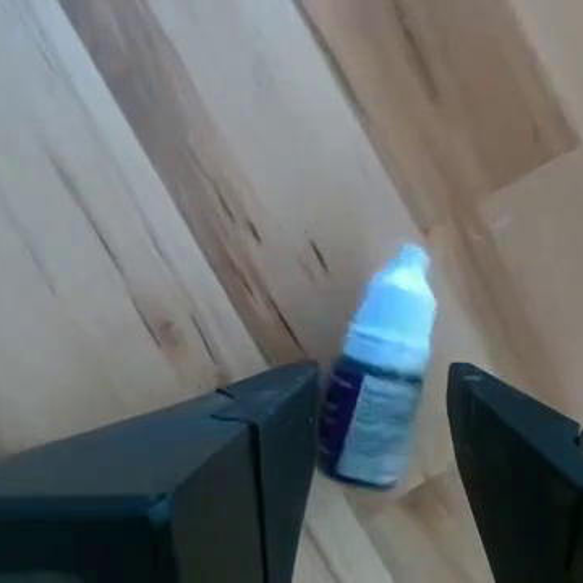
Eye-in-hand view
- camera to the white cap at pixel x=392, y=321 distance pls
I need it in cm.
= 10.2
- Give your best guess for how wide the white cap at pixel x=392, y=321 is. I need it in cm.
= 1.4
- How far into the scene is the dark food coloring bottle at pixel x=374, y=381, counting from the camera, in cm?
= 10.1
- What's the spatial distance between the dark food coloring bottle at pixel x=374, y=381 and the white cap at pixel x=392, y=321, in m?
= 0.012
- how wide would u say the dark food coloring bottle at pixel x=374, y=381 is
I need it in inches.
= 0.6
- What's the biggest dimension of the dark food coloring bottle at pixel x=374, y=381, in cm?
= 5.0
